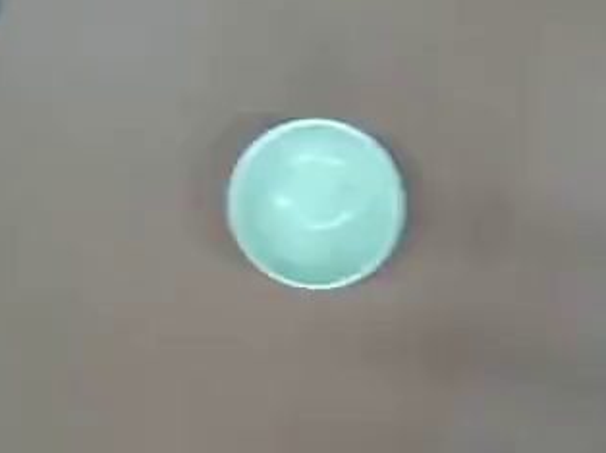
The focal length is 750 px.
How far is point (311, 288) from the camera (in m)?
0.548
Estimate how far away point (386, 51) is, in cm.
56.2
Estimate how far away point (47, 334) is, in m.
0.600
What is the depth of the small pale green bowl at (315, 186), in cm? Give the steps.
Actual span: about 12.7 cm
Edge pixels: (228, 203), (404, 203)
Span in pixels = 404 - 228 = 176 px
Distance from the camera = focal length * actual span / span in pixels = 750 * 12.7 / 176 = 54.1 cm
